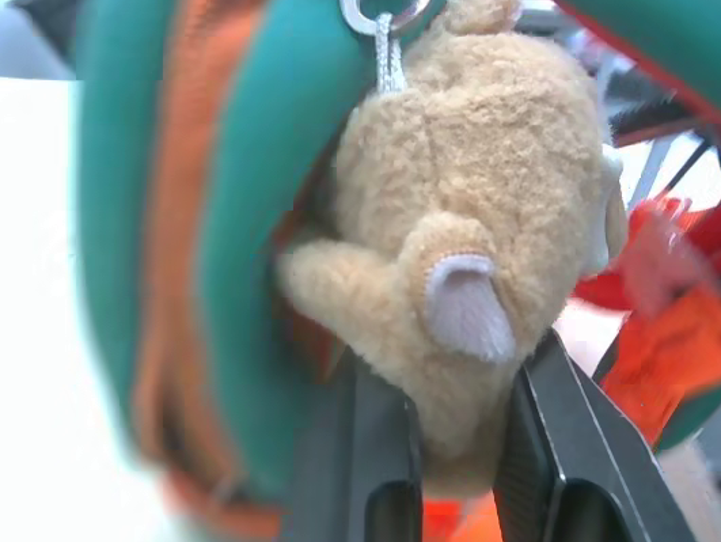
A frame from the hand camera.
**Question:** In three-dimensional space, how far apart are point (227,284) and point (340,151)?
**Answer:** roughly 1 inch

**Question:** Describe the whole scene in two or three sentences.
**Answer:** A tan plush animal with a pale inner ear hangs by a silvery cord from a metal ring, with dark gripper jaws around its lower end. Beside it is a blurry green and orange fabric item, possibly a bag. Bright red and orange material and a cluttered, out-of-focus background appear on the right.

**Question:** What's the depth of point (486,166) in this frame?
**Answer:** About 3 inches from the camera.

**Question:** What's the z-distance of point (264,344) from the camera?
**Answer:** Estimated at 3 inches.

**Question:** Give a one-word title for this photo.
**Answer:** Plushie

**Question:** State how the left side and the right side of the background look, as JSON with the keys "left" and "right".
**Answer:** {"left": "bright white, mostly plain", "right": "cluttered and blurry, with red and orange material"}

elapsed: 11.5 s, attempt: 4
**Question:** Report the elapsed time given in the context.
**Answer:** 11.5 s

